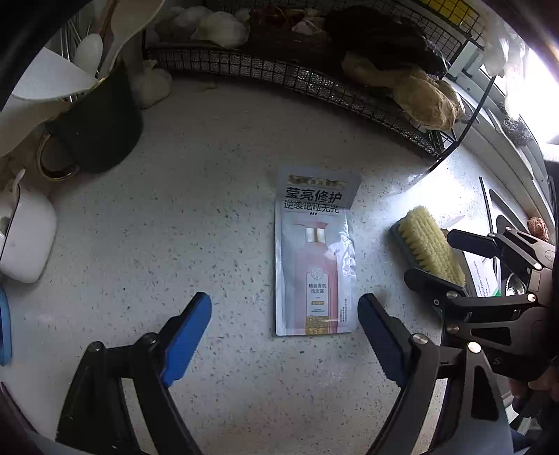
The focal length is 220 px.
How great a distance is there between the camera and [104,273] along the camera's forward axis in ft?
0.391

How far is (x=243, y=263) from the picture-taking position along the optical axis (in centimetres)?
14.0

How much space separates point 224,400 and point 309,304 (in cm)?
9.0

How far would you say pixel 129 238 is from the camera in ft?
0.431

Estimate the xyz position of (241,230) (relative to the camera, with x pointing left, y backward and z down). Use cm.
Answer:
(2.8, -14.7, -0.3)

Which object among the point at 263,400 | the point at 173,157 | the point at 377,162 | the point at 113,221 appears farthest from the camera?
the point at 377,162

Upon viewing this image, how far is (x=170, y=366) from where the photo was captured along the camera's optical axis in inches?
2.40

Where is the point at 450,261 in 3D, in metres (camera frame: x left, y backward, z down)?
(-0.141, -0.137, 0.022)

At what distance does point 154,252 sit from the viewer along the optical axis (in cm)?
13.2

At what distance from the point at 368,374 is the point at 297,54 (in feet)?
0.919

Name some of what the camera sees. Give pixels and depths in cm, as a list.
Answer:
- speckled worktop [196,217]: 14.5 cm
- shampoo sachet [314,259]: 14.7 cm

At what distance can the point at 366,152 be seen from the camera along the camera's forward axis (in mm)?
191

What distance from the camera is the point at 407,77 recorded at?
12.4 cm

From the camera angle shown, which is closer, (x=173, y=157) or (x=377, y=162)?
(x=173, y=157)

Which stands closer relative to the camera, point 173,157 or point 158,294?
point 158,294

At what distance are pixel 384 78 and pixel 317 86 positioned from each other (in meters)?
0.067

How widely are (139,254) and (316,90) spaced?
0.211 meters

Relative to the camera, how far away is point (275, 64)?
0.154 metres
